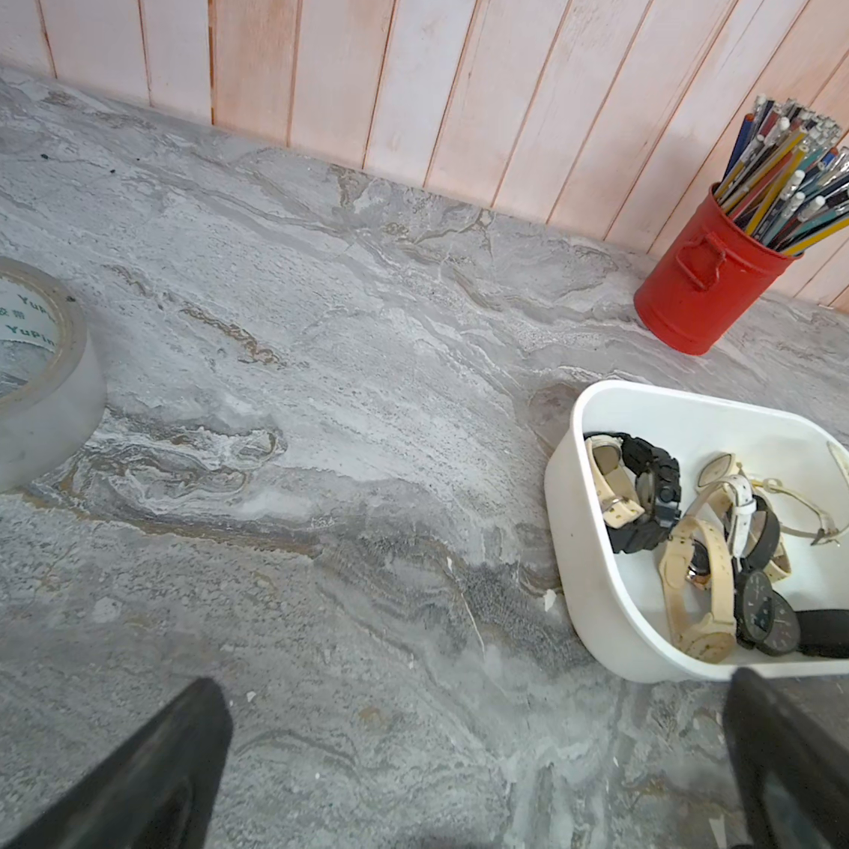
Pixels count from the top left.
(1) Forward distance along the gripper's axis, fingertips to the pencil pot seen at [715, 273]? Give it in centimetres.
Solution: Measured along the approach axis, the fingertips are short of the pencil pot seen at [715, 273] by 35.8 centimetres.
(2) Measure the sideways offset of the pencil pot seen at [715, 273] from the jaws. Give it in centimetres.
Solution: The sideways correction needed to align the end effector with the pencil pot seen at [715, 273] is 19.9 centimetres to the right.
